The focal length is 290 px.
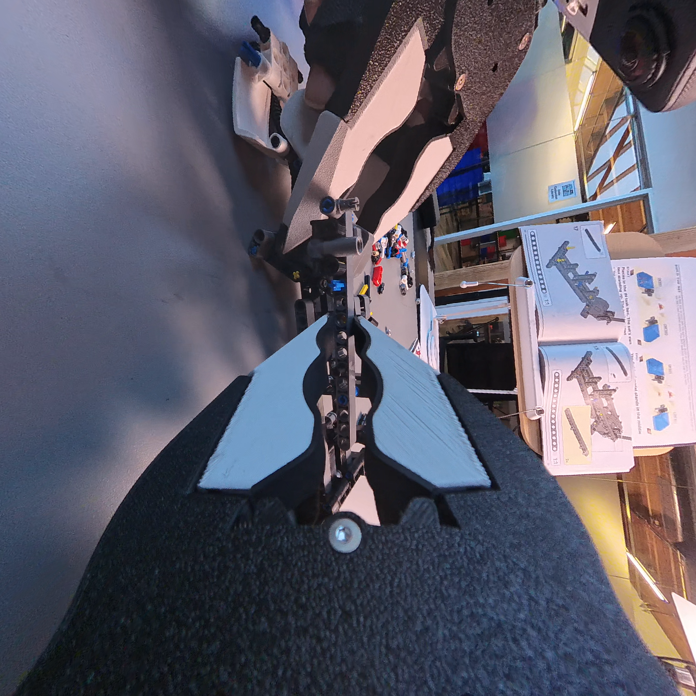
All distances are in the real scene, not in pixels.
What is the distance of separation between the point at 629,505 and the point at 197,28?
5.355 m

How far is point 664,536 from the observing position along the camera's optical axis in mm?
3391

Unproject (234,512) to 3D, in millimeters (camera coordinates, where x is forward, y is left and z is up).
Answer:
(59, 23, -33)

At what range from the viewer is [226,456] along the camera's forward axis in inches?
2.74

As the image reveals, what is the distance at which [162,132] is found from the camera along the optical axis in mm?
116

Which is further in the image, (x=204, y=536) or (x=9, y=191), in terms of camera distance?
(x=9, y=191)

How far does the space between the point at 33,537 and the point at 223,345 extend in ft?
0.266

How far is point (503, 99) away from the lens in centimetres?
389.2

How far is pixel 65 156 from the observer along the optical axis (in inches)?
3.47

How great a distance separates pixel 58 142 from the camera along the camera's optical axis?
8.7 cm

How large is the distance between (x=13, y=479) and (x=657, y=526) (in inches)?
214.50

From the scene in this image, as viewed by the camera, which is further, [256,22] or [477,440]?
[256,22]

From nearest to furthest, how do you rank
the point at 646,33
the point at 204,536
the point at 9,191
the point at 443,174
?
the point at 204,536
the point at 9,191
the point at 646,33
the point at 443,174

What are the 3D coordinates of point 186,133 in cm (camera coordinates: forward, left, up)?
(12.6, 7.0, 9.2)

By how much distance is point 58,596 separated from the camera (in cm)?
8.0

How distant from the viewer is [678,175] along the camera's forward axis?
2.972 metres

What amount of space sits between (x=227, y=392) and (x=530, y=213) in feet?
15.262
